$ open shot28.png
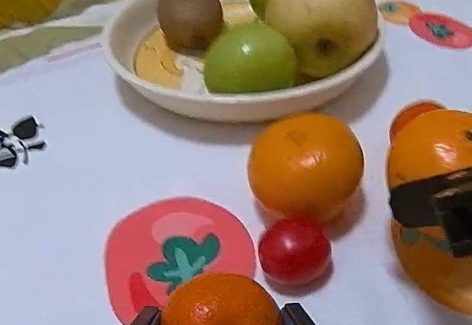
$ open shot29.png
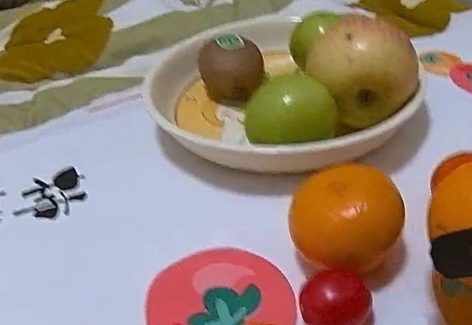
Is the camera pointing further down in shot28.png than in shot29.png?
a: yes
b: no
a
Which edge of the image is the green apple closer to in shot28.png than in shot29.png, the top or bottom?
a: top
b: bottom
a
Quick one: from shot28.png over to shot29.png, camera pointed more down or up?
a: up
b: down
a
